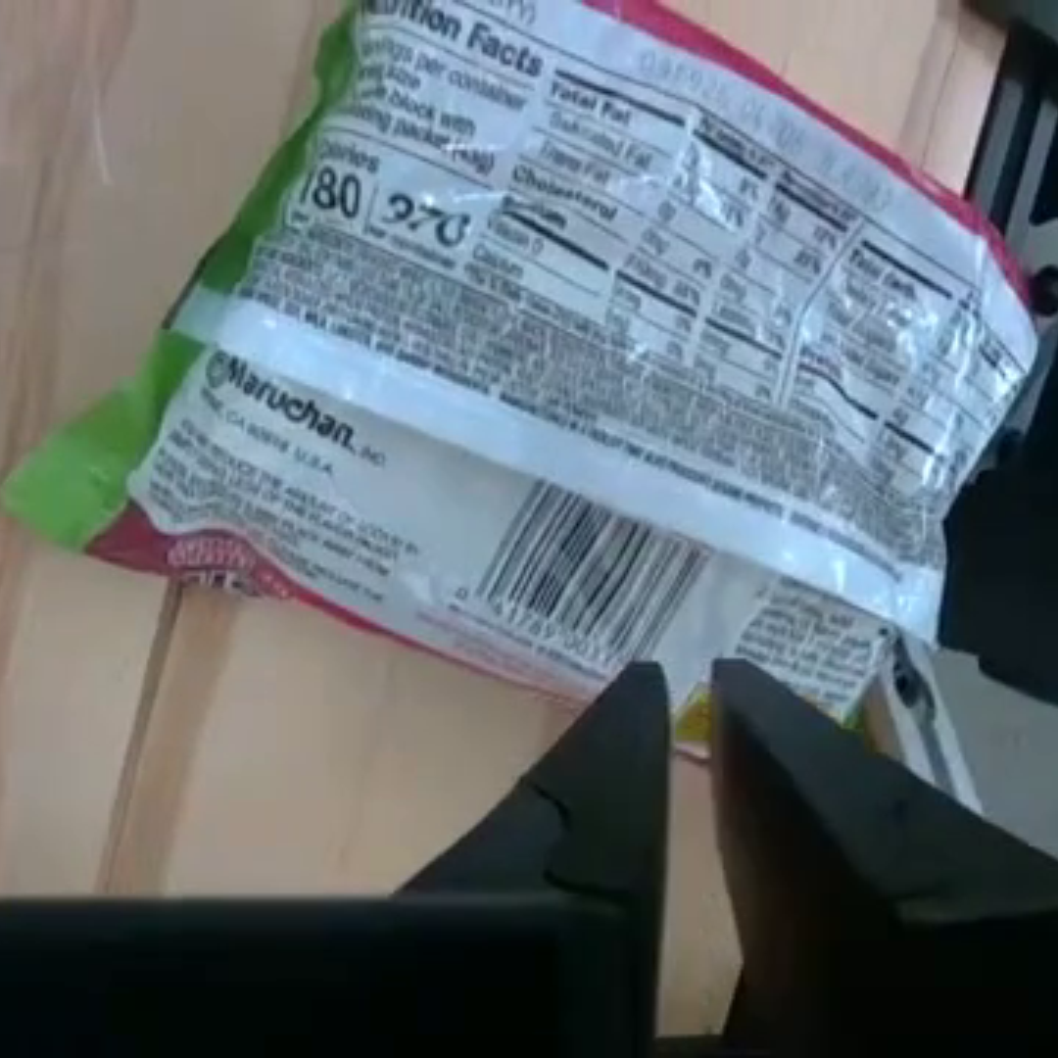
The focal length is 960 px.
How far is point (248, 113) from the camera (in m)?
0.151
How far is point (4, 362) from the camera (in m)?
0.143
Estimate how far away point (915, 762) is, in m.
0.194
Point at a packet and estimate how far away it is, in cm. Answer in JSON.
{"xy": [562, 407], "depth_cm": 13.2}
